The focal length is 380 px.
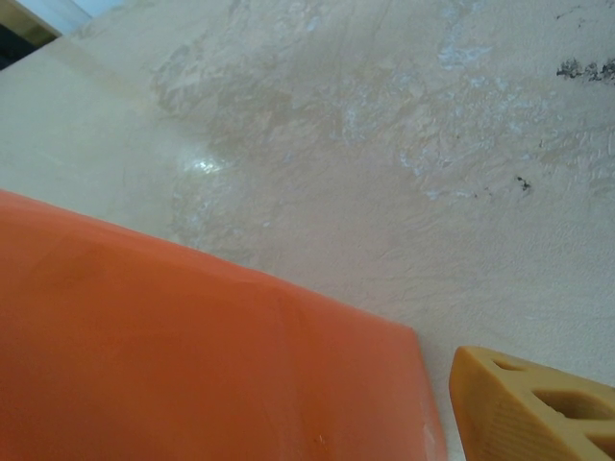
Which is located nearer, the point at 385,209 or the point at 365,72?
the point at 385,209

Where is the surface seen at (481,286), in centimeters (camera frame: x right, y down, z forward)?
(9.5, 3.1, 20.3)

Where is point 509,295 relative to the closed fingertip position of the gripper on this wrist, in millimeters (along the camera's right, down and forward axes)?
(106, 1, 102)

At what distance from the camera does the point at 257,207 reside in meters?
0.281

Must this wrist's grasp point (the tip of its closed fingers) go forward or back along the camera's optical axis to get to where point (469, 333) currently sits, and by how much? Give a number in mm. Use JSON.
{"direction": "forward", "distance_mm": 105}

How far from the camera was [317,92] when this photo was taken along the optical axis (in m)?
0.285

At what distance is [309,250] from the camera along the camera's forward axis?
0.253 metres

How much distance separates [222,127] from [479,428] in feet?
0.957

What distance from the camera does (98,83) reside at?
423 mm

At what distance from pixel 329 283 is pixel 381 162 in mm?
86

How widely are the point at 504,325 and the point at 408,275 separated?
55mm

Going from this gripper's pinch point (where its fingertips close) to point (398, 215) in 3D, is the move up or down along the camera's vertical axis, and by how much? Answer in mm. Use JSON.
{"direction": "up", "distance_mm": 42}

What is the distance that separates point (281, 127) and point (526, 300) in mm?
201

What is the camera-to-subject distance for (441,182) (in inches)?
8.93

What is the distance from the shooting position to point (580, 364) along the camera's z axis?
176 millimetres

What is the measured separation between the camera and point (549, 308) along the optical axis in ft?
0.614

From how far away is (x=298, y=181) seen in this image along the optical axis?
271 millimetres

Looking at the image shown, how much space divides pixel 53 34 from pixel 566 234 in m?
0.696

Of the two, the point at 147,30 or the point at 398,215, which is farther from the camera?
the point at 147,30

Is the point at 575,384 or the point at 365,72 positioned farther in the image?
the point at 365,72

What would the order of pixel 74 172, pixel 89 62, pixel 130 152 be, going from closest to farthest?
pixel 130 152
pixel 74 172
pixel 89 62

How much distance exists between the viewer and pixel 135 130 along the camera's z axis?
370mm

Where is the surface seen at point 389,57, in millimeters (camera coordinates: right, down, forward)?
(60, -121, 266)

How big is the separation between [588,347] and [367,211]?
0.132 meters

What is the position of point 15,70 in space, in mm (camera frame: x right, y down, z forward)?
(-403, -220, 523)

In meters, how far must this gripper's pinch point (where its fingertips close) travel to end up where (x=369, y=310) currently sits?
0.137

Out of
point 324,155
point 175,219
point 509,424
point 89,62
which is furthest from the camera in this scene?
point 89,62
